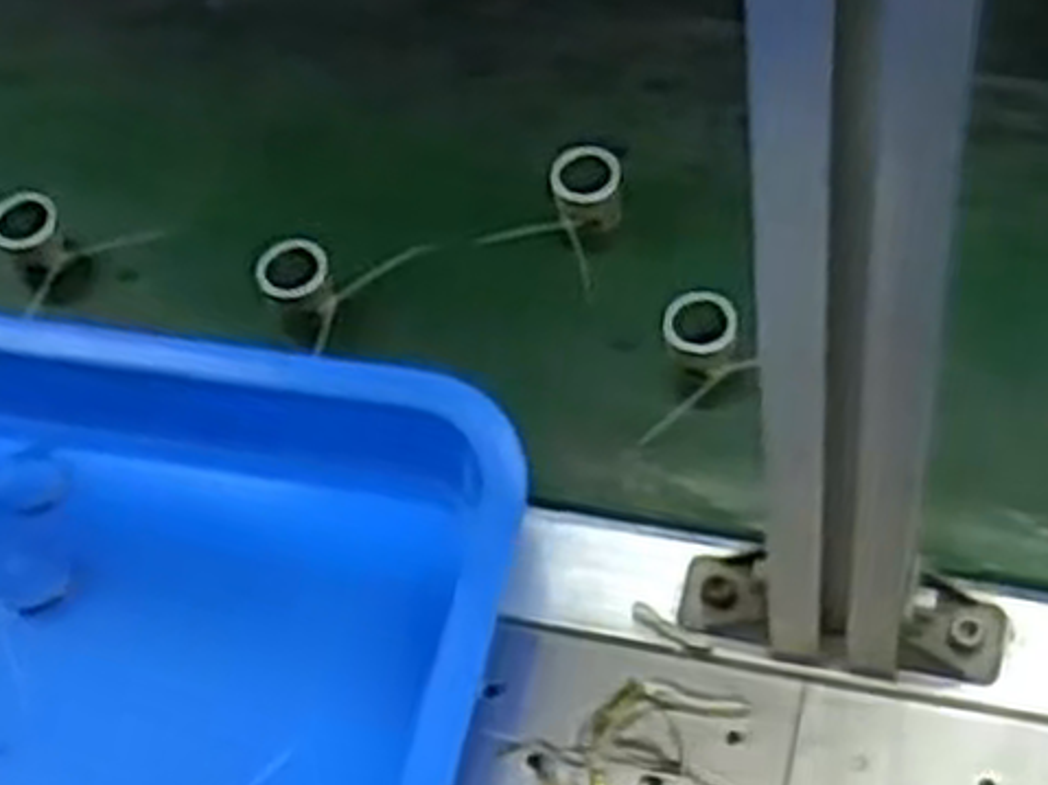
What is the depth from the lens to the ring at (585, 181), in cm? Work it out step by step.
Opposite edges: (586, 143), (586, 231)
Actual size across the view ≈ 3.3 cm
Size in pixels = 231 − 143 = 88 px
Focal length ≈ 1730 px
Depth = focal length × actual size ÷ size in pixels = 1730 × 3.3 ÷ 88 = 64.9 cm
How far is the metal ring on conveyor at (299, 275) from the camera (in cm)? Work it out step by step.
Opposite edges: (252, 276), (333, 276)
Actual size across the view ≈ 3.0 cm
Size in pixels = 333 − 252 = 81 px
Depth = focal length × actual size ÷ size in pixels = 1730 × 3.0 ÷ 81 = 64.1 cm
